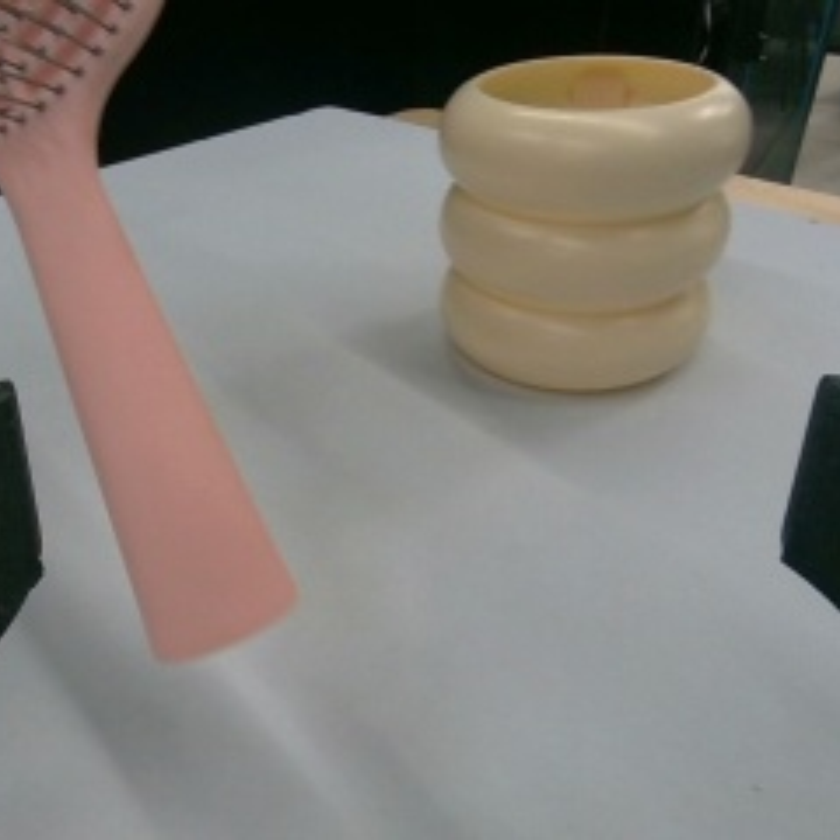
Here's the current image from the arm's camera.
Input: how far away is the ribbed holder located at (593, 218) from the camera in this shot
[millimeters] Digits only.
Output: 239
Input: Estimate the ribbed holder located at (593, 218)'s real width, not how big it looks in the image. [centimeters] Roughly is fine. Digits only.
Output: 10
